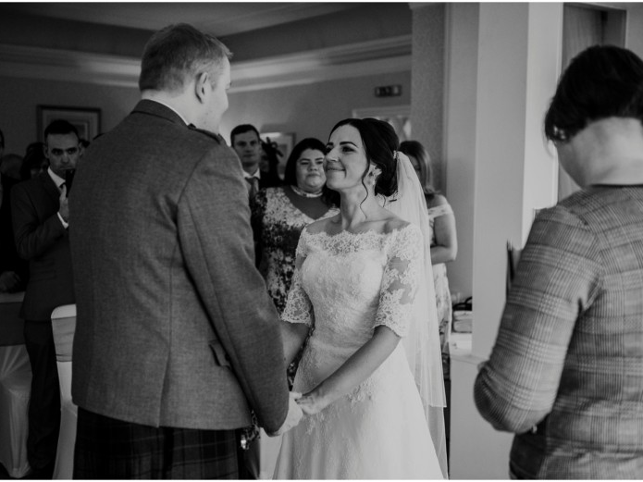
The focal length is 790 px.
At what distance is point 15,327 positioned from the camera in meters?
4.19

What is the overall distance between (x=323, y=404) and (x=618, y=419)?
101 cm

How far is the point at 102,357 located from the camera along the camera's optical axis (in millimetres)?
1656

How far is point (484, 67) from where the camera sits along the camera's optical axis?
10.1 feet

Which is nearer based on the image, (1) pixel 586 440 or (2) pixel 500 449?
(1) pixel 586 440

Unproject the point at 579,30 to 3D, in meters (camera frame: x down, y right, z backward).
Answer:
(-0.87, 1.07, -3.28)

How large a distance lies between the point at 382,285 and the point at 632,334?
1.06 metres

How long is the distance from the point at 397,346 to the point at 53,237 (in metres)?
1.88

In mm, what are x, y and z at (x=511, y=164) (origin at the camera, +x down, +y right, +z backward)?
(-291, 718, -2991)

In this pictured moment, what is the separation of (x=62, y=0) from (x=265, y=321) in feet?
22.9

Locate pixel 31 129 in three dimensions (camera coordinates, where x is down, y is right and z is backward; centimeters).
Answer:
(-137, -355, -972)

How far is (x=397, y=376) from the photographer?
2.36 m

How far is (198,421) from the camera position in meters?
1.66

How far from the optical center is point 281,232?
3802mm

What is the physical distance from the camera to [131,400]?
5.35 feet

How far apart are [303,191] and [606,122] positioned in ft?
8.93

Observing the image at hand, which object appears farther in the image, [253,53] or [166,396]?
[253,53]

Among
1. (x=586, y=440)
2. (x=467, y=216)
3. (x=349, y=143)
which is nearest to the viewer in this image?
(x=586, y=440)

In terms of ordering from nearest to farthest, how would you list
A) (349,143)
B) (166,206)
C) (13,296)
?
1. (166,206)
2. (349,143)
3. (13,296)

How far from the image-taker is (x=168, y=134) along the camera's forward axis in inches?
65.0

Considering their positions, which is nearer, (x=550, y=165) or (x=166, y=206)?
(x=166, y=206)

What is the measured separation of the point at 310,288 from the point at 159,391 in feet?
2.87

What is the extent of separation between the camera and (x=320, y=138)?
9.13 m
